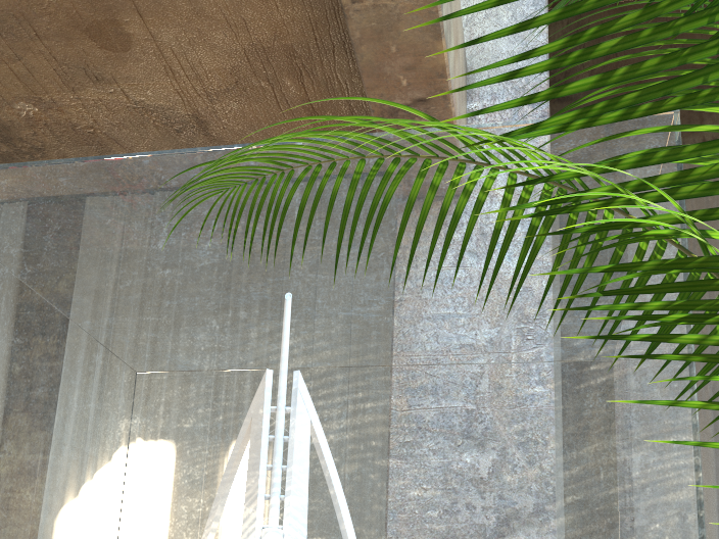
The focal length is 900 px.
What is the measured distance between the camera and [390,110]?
384 centimetres

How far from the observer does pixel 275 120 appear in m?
4.86

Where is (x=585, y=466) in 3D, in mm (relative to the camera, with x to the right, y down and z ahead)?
(15521, 13373, 60698)

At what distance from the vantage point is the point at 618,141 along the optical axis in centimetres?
5937

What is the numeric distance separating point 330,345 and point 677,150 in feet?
213

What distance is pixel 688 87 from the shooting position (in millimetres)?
398

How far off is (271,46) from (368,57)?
0.93 m

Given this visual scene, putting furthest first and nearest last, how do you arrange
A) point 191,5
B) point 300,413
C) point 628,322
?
point 628,322
point 300,413
point 191,5

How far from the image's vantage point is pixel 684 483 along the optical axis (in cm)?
4988

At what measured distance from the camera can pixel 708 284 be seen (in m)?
0.40

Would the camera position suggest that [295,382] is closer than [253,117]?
No

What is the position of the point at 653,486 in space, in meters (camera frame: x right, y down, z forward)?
(16.20, 11.87, 48.74)

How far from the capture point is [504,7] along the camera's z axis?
4.82 meters

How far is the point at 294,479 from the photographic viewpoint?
119 feet

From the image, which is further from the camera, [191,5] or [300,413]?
[300,413]

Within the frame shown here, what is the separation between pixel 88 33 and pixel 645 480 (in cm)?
4868

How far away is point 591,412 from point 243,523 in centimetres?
3248

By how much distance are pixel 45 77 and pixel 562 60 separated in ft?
14.9

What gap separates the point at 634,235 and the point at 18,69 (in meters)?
4.60

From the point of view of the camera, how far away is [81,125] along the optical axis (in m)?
4.94

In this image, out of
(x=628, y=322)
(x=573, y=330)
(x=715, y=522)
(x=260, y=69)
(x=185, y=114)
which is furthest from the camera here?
(x=573, y=330)

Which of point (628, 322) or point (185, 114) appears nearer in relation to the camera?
point (185, 114)

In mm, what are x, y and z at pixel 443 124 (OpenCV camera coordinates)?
(38, -65, 430)
